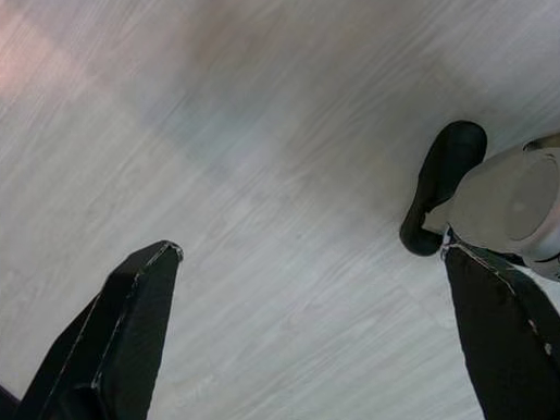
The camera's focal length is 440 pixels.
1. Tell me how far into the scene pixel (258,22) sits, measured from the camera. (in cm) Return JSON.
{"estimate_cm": 59.5}
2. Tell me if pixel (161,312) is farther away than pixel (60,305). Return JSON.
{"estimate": false}
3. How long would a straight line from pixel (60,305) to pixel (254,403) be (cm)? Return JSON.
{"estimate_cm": 36.2}
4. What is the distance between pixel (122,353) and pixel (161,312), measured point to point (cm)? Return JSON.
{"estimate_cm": 2.1}
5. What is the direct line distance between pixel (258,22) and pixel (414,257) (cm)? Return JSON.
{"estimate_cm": 38.6}
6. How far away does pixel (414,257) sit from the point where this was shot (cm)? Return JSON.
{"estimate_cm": 62.1}
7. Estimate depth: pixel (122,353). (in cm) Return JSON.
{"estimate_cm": 7.4}
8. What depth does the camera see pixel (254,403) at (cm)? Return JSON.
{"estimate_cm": 71.6}
